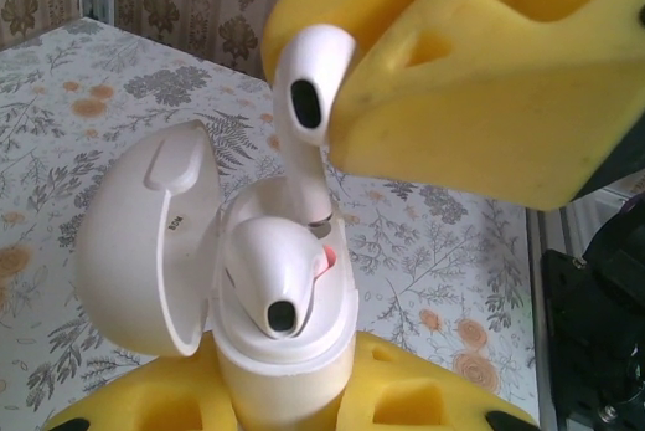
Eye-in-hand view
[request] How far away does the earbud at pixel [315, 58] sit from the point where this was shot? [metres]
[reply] 0.058 metres.
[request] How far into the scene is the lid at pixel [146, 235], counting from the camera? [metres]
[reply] 0.057 metres.
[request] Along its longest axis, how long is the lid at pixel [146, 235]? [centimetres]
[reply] 3.1 centimetres.
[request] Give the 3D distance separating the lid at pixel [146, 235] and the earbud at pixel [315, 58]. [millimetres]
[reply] 29 millimetres.
